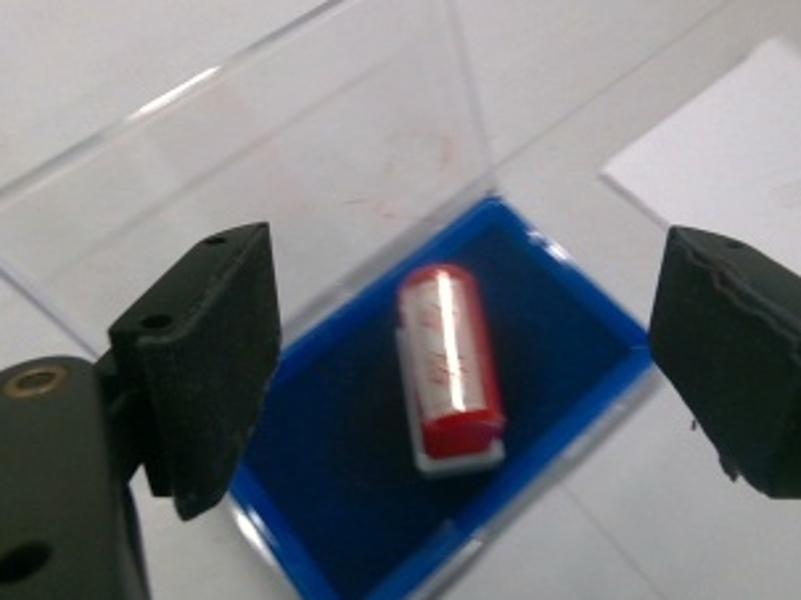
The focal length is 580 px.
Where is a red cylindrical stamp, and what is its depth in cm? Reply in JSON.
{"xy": [450, 366], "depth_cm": 16.0}
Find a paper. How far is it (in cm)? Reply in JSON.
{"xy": [781, 165], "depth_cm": 23.0}
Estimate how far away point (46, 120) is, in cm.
25.1
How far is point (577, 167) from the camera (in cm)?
23.4
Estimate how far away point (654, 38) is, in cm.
26.3
